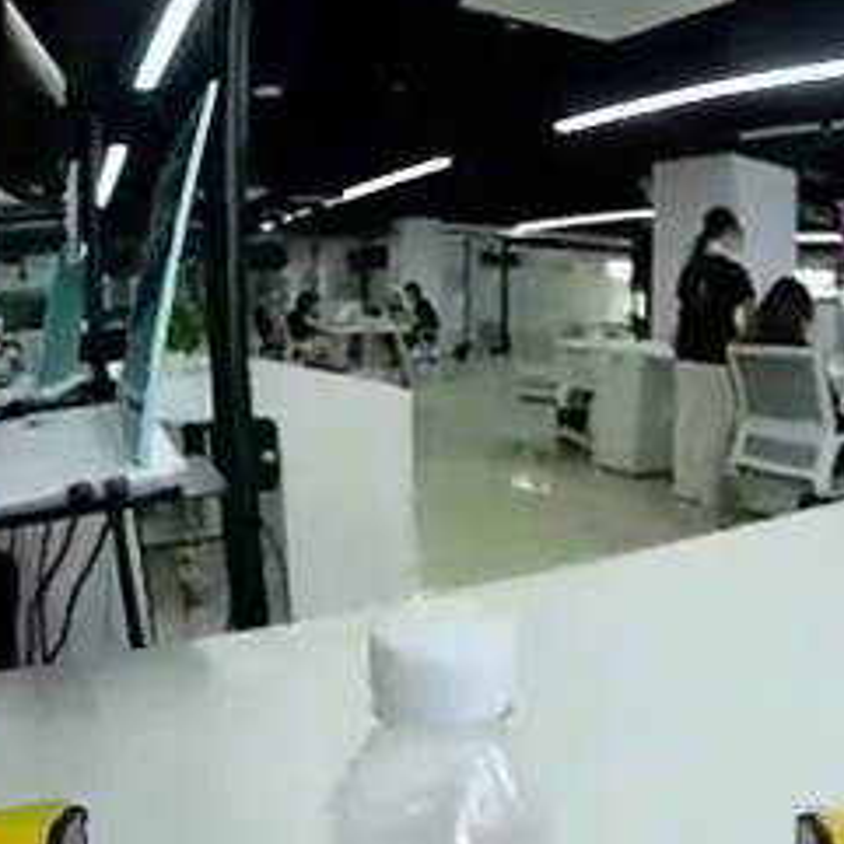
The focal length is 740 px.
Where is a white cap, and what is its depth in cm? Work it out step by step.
Pixel: (443, 660)
Edge pixels: (372, 665), (513, 665)
Size in pixels = 513 - 372 = 141 px
Real size ~ 3.1 cm
Distance from the camera = focal length * real size / size in pixels = 740 * 3.1 / 141 = 16.3 cm
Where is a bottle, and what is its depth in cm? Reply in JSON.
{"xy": [443, 831], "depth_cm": 15.5}
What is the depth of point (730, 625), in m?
0.561
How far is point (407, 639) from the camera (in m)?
0.157
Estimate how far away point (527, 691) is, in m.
0.471
